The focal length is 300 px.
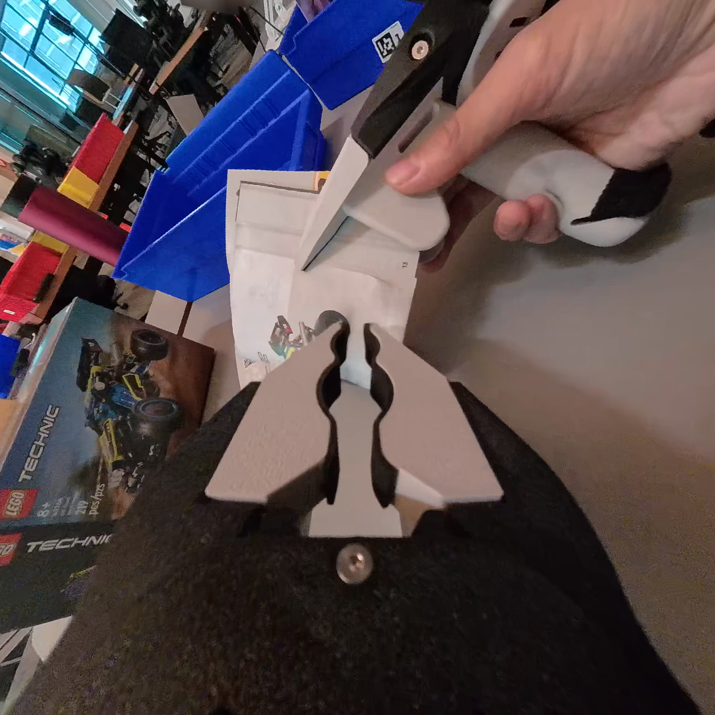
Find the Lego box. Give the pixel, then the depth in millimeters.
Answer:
[97, 406], 272 millimeters

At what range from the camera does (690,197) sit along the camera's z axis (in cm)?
16.0

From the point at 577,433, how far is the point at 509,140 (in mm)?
145

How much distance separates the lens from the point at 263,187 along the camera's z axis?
165 mm

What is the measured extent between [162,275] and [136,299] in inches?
127.30

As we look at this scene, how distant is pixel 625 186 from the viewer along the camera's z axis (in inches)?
5.04

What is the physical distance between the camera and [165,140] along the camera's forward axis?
15.732ft

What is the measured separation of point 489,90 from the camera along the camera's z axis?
4.36 inches

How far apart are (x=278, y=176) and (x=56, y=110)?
7.48 metres

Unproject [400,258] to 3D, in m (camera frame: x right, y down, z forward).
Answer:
(0.022, -0.051, 0.154)

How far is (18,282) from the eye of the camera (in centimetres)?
121.8

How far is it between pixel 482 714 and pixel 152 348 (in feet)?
1.23

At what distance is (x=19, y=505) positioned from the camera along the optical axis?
0.733 feet

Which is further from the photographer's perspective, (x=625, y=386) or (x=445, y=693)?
(x=625, y=386)

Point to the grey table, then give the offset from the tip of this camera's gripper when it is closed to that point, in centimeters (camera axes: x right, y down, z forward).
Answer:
(580, 348), offset (12.3, 0.9, 1.3)

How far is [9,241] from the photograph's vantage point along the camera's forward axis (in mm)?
1600

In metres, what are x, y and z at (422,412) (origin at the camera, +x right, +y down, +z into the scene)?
(0.018, 0.016, 0.086)

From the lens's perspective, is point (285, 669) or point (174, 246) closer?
point (285, 669)

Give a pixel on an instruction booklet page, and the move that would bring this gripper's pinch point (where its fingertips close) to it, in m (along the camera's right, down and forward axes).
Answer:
[270, 278], offset (-0.049, -0.030, 0.018)

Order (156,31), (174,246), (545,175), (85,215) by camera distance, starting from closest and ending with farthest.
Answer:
(545,175) → (174,246) → (85,215) → (156,31)
